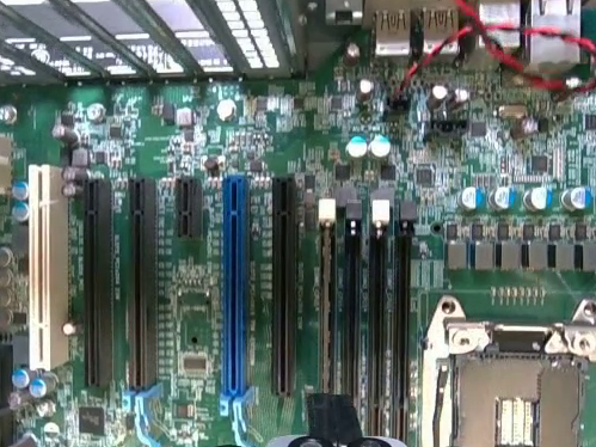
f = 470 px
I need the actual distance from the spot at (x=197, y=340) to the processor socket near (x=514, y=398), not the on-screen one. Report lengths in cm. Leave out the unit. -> 13.5
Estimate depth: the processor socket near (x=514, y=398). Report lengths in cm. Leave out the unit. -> 19.1
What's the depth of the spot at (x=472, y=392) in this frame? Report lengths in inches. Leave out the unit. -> 7.6
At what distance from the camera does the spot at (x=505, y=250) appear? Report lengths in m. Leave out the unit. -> 0.188
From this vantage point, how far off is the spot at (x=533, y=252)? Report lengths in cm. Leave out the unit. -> 18.6
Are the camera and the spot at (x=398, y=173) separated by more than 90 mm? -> yes
